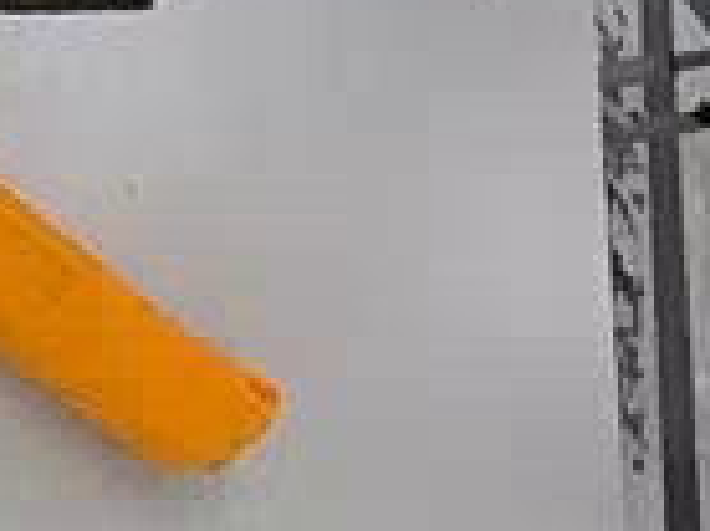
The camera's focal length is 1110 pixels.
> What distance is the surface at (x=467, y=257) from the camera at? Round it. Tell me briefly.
Roughly 0.47 metres.
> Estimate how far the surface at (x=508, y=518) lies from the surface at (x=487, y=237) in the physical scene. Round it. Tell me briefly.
roughly 0.12 metres
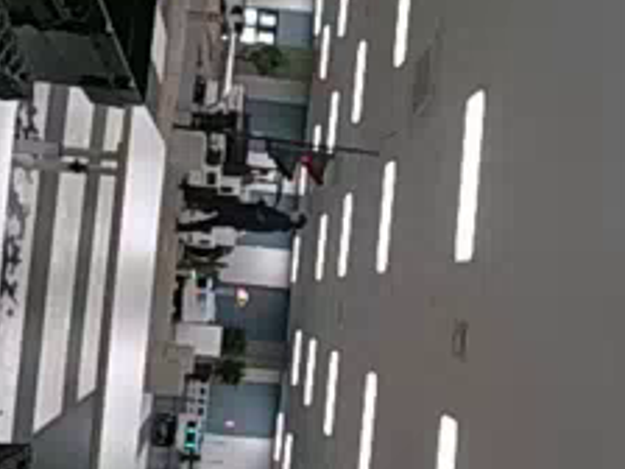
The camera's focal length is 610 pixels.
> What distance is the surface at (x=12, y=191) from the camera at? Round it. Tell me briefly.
Roughly 2.52 metres.
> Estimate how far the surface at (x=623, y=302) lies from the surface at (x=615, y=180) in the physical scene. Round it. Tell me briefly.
roughly 0.59 metres
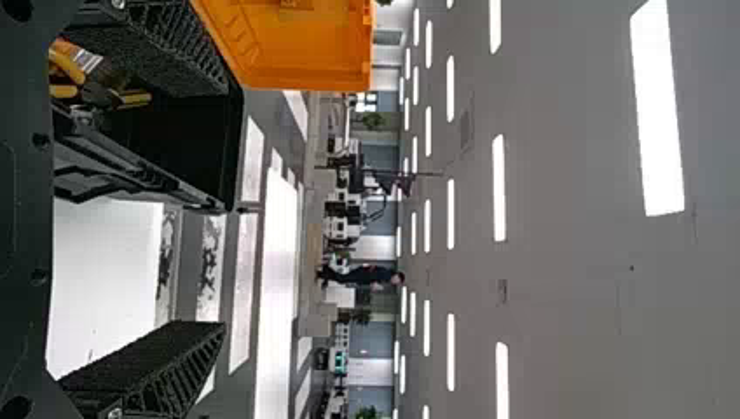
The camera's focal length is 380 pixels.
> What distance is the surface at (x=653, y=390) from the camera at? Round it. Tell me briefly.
Roughly 2.07 metres.
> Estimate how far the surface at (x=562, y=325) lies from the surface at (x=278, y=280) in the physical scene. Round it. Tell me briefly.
roughly 2.58 metres
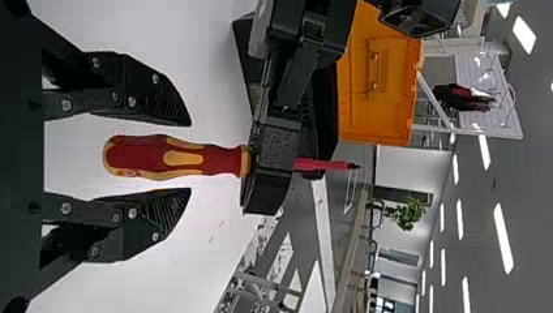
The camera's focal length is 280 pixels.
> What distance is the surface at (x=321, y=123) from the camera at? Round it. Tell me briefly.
Roughly 0.75 metres.
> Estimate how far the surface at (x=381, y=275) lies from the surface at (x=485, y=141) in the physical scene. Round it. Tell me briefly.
roughly 8.81 metres
